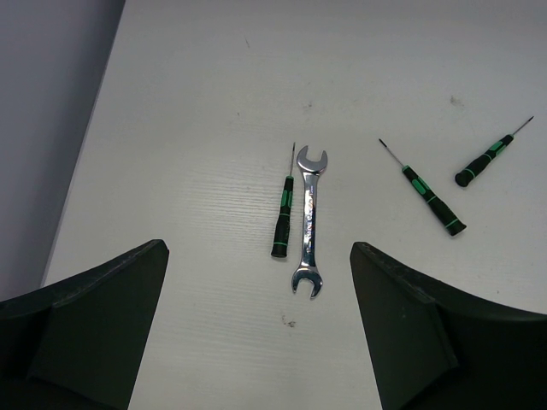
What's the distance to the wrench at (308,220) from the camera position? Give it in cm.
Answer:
38.8 cm
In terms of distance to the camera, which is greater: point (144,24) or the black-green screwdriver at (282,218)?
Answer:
point (144,24)
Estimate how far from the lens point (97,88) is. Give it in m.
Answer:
0.462 m
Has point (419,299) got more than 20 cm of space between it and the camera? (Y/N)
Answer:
N
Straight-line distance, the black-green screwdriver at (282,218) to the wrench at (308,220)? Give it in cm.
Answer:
3.2 cm
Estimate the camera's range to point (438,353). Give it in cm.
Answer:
7.3 cm
